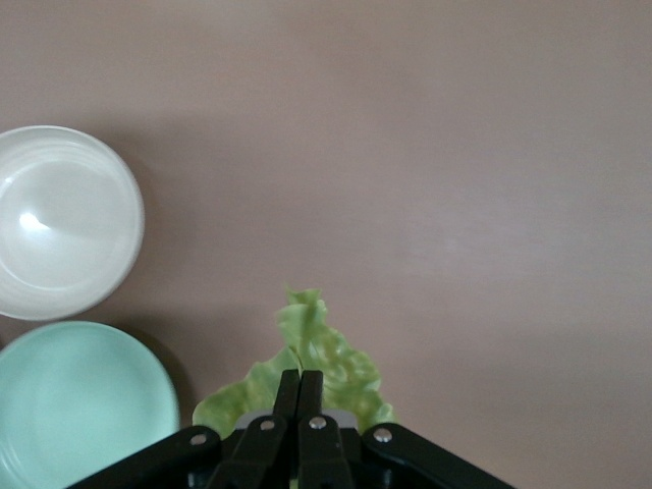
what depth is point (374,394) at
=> 15.9cm.
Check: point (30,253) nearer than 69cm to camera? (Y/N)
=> Y.
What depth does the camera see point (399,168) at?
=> 43.1cm.
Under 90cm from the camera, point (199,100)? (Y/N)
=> Y.
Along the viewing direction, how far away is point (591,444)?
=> 42.6cm.
